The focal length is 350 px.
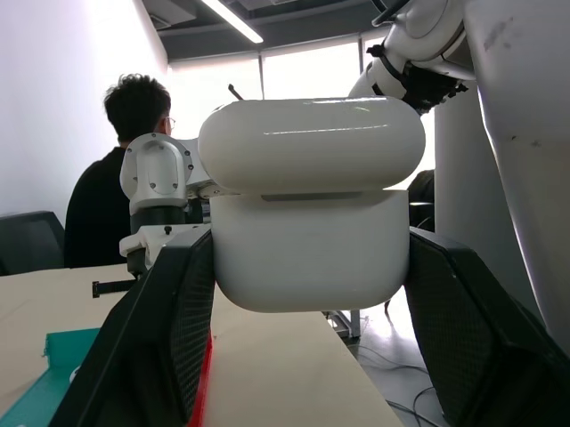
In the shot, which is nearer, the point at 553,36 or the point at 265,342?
the point at 553,36

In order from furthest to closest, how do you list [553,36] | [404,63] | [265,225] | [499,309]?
1. [404,63]
2. [553,36]
3. [265,225]
4. [499,309]

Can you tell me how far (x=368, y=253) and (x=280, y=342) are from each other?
0.319 metres

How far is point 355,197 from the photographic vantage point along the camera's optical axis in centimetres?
8.3

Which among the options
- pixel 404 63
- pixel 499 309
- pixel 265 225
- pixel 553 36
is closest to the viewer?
pixel 499 309

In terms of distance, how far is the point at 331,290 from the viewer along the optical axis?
0.085 m

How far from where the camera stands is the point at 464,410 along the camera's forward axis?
0.066 metres

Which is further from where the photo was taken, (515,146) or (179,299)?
(515,146)

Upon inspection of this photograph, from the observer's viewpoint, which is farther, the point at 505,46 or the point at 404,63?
the point at 404,63

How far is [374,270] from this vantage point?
8.5cm

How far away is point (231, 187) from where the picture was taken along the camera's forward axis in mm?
80

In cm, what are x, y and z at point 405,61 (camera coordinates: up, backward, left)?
(13.5, -30.4, -10.7)

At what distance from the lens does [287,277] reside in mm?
85

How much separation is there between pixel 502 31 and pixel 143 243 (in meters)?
0.266

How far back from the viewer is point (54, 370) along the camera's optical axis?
0.329 metres

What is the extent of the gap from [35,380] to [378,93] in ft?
1.432

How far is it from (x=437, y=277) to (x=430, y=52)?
0.837 ft

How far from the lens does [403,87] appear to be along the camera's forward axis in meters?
0.320

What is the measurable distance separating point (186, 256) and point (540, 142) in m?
0.161

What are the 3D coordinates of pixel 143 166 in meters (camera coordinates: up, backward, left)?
(0.044, -0.319, 0.127)

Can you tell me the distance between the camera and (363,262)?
0.084m

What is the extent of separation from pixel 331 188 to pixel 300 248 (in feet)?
0.055

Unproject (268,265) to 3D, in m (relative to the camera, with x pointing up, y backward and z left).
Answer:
(-0.012, -0.085, 0.004)
